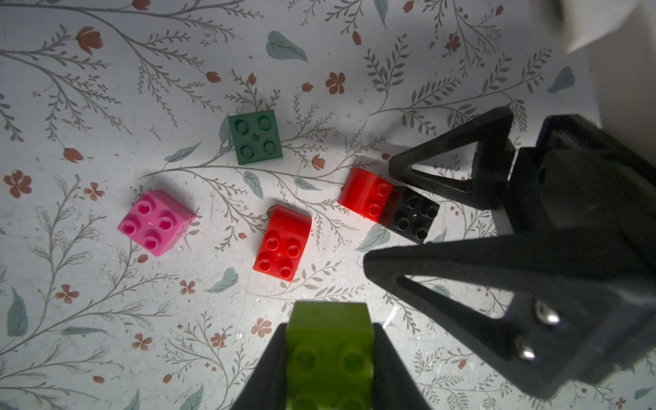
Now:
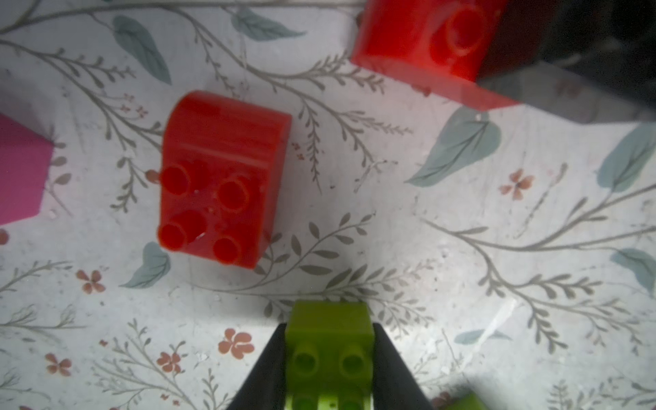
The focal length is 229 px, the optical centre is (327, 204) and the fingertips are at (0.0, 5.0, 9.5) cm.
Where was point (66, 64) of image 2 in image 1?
[216, 184]
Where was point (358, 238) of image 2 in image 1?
[332, 272]
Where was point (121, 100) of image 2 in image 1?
[237, 202]
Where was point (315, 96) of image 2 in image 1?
[322, 212]
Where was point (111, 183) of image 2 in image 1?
[219, 237]
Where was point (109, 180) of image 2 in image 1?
[218, 235]
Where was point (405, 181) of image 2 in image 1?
[354, 249]
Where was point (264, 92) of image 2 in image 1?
[302, 208]
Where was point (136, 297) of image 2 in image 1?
[211, 297]
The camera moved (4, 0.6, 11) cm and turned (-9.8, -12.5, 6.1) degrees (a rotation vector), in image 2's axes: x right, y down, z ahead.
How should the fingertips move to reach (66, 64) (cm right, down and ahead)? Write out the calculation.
In image 1: (216, 184)
Lens distortion: small
Without the rotation = (216, 184) rotated by (9.8, 12.5, -6.1) degrees = (267, 156)
Parallax in x = 267 - 66 = 201 px
Pixels from centre = 267 - 327 = -60 px
Depth = (focal length × move right - pixels from centre × move ahead) / parallax = (229 × 4 - (-60) × 11) / 201 = (916 - (-660)) / 201 = 1576 / 201 = 7.8 cm
Right of the camera ≈ -8.9 cm
Down from the camera ≈ -4.5 cm
Offset = (right, down, depth) - fingertips = (-8.9, -4.5, 7.8) - (0.0, 5.0, 9.5) = (-8.9, -9.5, -1.7) cm
Between the fingers? no
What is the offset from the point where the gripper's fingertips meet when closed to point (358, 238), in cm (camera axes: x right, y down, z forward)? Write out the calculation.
In image 1: (332, 272)
Lens distortion: small
Without the rotation = (332, 272) rotated by (9.8, 12.5, -6.1) degrees = (387, 229)
Parallax in x = 387 - 358 = 29 px
Pixels from centre = 387 - 327 = 60 px
Depth = (focal length × move right - pixels from centre × move ahead) / parallax = (229 × 4 - 60 × 11) / 29 = (916 - 660) / 29 = 256 / 29 = 8.8 cm
Right of the camera = (x - centre x) × depth / focal length = (358 - 327) × 8.8 / 229 = 1.2 cm
Down from the camera = (y - centre y) × depth / focal length = (238 - 204) × 8.8 / 229 = 1.3 cm
Offset = (right, down, depth) - fingertips = (1.2, 1.3, 8.8) - (0.0, 5.0, 9.5) = (1.2, -3.7, -0.7) cm
Between the fingers? no
